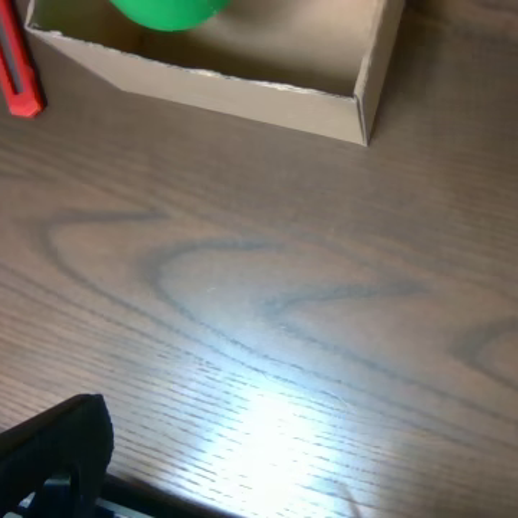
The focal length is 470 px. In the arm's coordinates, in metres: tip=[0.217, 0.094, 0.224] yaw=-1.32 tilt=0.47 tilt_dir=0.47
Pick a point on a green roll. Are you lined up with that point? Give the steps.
Green roll: at (171, 20)
Spot straight below the gripper: (367, 318)
Error right in the image ≈ -0.103 m
Error up in the image ≈ 0.167 m
Image right, in the arm's axes = (cos(yaw), sin(yaw)) = (cos(-1.32), sin(-1.32)) = (0.248, -0.969)
Image up, in the arm's axes = (-sin(yaw), cos(yaw)) = (0.969, 0.248)
Move = error right · image right + error up · image up = -0.103 · (0.248, -0.969) + 0.167 · (0.969, 0.248) = (0.136, 0.141) m
Goal = tip + move = (0.217, 0.094) + (0.136, 0.141) = (0.353, 0.235) m
Distance to move = √(0.136² + 0.141²) = 0.196 m
Lined up (within 0.02 m)? 0.196 ≥ 0.02, so no
